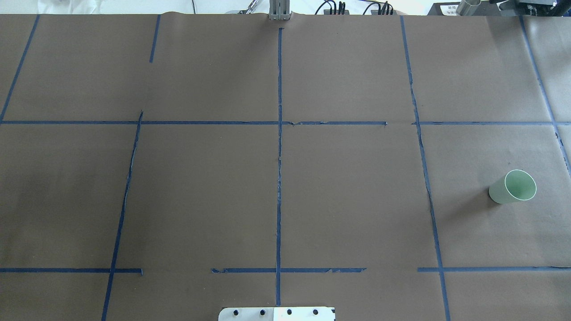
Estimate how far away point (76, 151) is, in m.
0.858
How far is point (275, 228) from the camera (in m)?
0.791
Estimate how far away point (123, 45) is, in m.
0.990
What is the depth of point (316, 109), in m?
0.915
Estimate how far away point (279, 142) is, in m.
0.878
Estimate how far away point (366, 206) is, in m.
0.817
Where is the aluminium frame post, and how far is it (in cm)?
(279, 10), 99.0 cm
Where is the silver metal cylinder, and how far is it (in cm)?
(465, 7), 107.7 cm
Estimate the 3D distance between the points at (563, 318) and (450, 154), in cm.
45.4
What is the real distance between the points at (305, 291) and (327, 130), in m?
0.434
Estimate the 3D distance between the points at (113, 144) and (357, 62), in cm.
76.4
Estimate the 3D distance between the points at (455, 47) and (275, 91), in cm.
59.7
